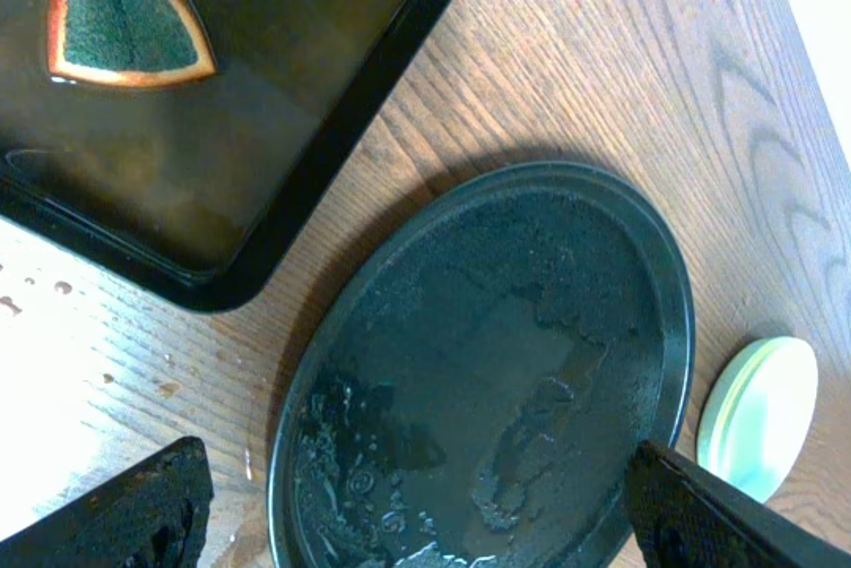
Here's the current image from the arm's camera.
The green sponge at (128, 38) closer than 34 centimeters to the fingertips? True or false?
True.
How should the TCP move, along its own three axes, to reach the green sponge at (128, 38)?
10.4 centimeters to the left; 7.2 centimeters up; 13.1 centimeters forward.
